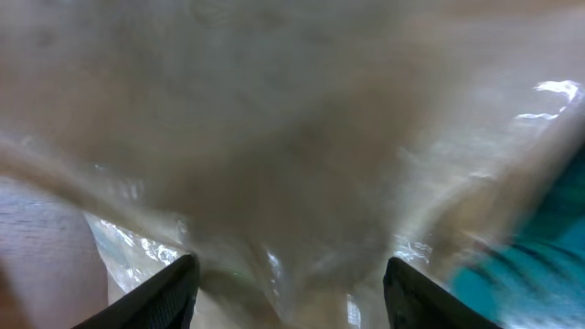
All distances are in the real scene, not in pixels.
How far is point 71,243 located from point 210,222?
1.99 inches

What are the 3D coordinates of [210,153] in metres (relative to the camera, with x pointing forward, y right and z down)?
(0.090, -0.024, -0.003)

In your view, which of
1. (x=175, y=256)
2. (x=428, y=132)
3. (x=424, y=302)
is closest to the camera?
(x=424, y=302)

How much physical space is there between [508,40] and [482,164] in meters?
0.038

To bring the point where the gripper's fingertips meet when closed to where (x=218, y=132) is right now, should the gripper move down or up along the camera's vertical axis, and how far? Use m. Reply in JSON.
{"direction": "up", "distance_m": 0.044}

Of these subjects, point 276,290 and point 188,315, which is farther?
point 276,290

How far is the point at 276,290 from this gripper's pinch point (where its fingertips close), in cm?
2.5

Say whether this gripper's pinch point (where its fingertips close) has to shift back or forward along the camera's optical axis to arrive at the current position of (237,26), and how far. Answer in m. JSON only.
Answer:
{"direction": "back", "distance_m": 0.024}

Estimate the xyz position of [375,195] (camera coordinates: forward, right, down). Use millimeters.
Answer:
(98, 28, 10)

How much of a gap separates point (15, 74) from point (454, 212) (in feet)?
0.448

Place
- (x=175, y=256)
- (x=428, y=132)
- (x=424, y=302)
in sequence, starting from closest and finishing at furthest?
(x=424, y=302) → (x=428, y=132) → (x=175, y=256)

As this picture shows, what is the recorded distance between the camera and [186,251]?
107 millimetres

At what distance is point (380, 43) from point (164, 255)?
10.0cm

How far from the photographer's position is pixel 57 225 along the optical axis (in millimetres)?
99

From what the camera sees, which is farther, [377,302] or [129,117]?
[377,302]

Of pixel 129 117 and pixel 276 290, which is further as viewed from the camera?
pixel 276 290

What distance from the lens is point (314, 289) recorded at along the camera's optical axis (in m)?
0.116

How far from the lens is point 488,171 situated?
0.097 metres

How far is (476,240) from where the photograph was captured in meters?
0.107

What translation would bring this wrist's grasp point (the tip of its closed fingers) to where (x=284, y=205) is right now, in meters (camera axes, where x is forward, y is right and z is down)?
(0.004, -0.002, -0.021)

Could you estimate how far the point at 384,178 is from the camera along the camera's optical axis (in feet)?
0.313

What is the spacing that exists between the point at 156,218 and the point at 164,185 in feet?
0.047

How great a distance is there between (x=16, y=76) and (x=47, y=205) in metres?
0.042

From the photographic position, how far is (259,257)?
0.352 ft

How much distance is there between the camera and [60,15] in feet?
0.222

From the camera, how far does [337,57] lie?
0.076 metres

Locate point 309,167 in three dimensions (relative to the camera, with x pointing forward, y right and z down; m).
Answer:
(0.093, 0.006, 0.001)
